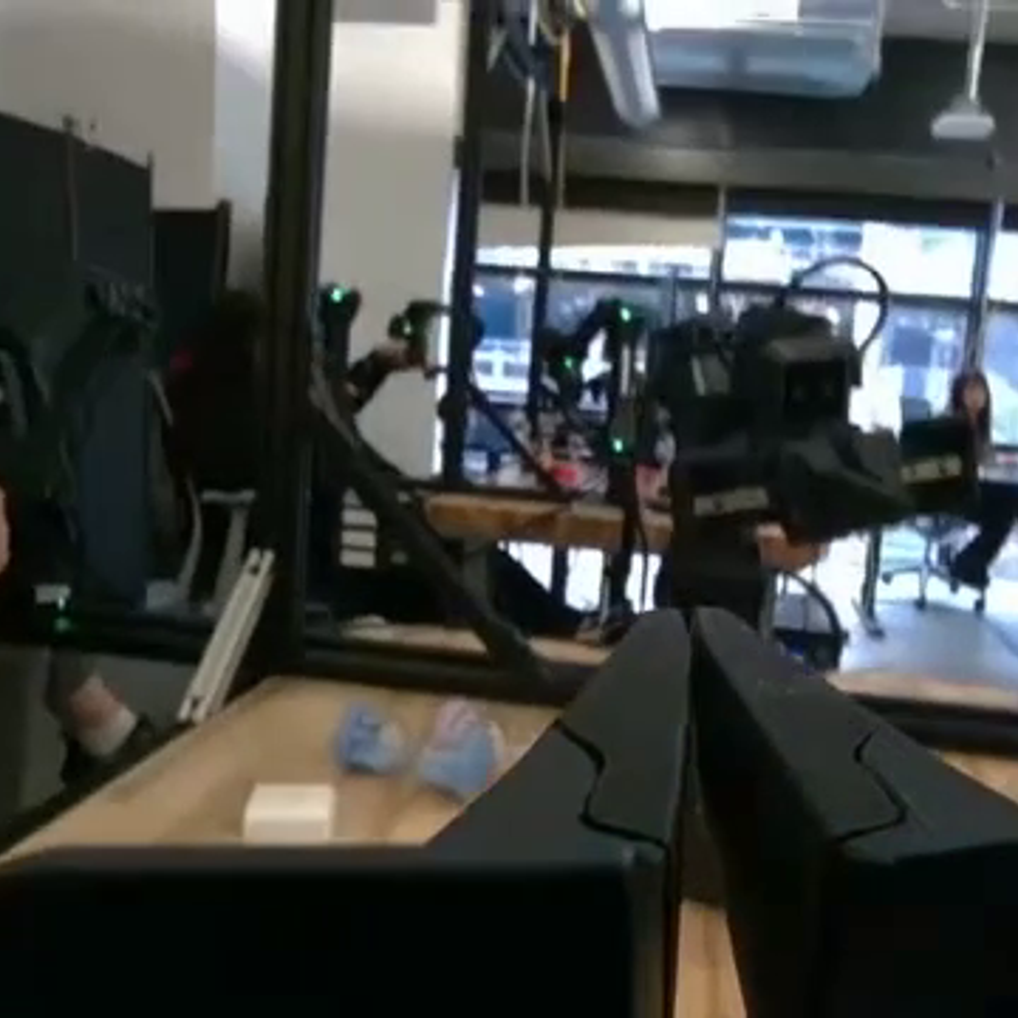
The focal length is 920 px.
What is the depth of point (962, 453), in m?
0.548
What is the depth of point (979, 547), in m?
4.202
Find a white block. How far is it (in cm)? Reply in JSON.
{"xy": [287, 807], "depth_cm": 50.7}
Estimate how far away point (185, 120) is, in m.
3.655
